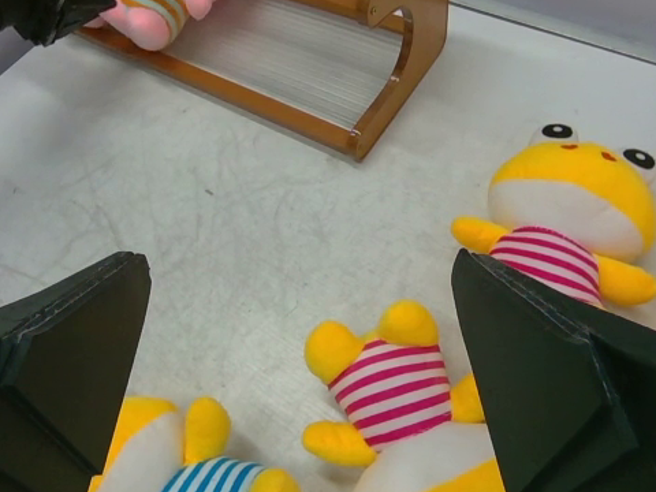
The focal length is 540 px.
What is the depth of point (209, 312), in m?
0.477
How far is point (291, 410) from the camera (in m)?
0.419
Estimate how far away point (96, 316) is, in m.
0.113
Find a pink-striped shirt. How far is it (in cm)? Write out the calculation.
Location: (392, 394)
Endpoints: (343, 409), (445, 366)
Apparent size = √((445 − 343)² + (409 − 366)²) = 111 px
Real size ≈ 7.7 cm
Depth = focal length × real size ÷ apparent size = 540 × 7.7 ÷ 111 = 37.5 cm
